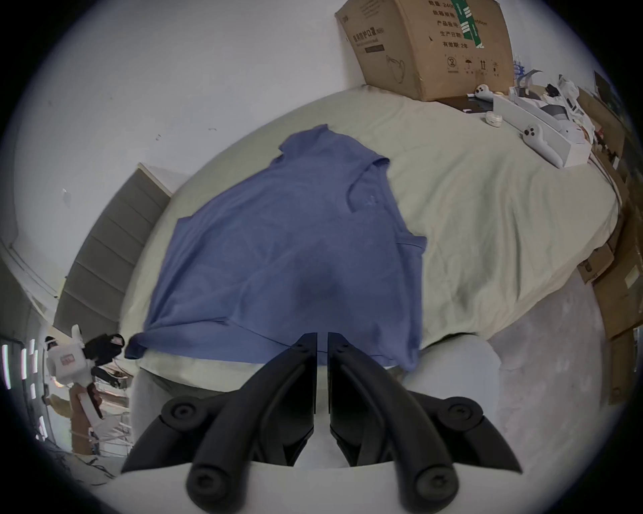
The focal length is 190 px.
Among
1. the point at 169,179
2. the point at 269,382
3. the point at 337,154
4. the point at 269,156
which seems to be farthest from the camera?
the point at 169,179

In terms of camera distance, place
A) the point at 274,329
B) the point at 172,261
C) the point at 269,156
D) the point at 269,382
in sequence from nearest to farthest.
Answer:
1. the point at 269,382
2. the point at 274,329
3. the point at 172,261
4. the point at 269,156

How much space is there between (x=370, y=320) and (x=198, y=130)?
1.311 m

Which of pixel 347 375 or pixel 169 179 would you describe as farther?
pixel 169 179

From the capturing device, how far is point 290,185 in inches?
14.65

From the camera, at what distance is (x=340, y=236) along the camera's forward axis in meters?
0.242

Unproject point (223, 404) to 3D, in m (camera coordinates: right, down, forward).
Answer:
(-0.035, 0.053, 0.049)

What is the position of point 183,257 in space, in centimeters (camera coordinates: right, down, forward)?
(-33.6, -0.1, 38.7)

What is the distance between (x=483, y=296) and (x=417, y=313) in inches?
2.98

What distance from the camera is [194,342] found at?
24.0 centimetres

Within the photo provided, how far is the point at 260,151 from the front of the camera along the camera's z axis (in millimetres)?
590

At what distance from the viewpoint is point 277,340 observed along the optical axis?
198mm

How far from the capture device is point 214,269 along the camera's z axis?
0.314 meters

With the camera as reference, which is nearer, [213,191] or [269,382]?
[269,382]

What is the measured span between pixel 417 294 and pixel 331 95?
3.598ft

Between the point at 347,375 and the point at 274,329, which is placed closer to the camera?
the point at 347,375

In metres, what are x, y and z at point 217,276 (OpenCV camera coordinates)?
(-0.181, 0.034, 0.300)

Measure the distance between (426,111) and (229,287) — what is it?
0.629 metres

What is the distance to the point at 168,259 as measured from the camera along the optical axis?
1.451 ft

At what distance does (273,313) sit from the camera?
0.215 meters

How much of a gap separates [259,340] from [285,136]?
65.2 cm

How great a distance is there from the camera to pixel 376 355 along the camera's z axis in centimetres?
15.7

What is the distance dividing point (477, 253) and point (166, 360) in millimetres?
537
